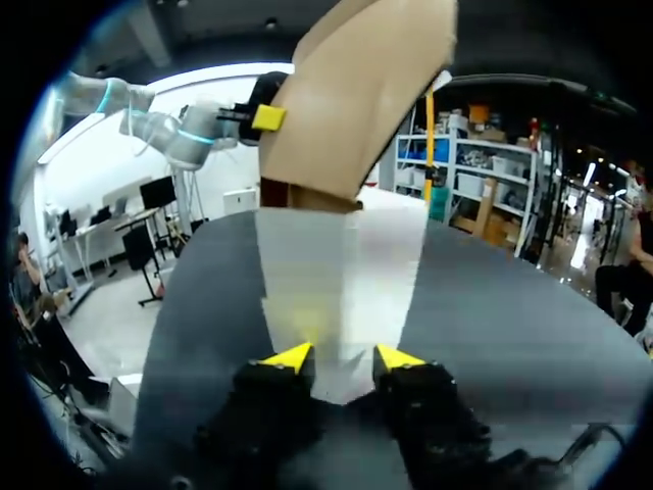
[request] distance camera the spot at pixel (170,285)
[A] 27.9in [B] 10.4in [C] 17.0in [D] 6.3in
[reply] B
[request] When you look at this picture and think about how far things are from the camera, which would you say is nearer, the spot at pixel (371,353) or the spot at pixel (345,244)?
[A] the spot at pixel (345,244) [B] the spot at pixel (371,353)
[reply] A
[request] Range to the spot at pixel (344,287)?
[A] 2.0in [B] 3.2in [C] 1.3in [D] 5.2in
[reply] B
